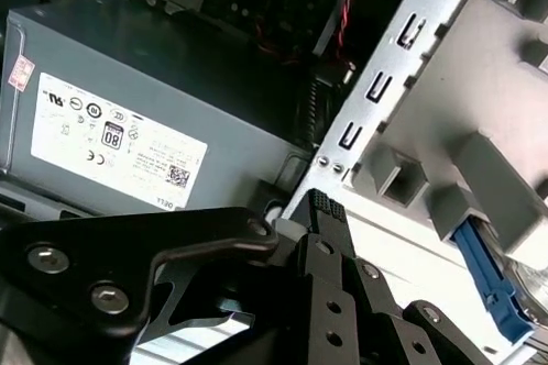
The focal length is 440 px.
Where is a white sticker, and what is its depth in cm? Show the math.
Pixel: (88, 135)
Edge pixels: (36, 113), (194, 179)
Size in the image = √((194 - 36)² + (179 - 113)²) = 171 px
Actual size ≈ 7.7 cm
Distance = focal length × actual size / size in the image = 440 × 7.7 / 171 = 19.8 cm
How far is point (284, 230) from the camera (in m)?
0.135
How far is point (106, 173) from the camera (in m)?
0.212
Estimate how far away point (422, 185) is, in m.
0.329
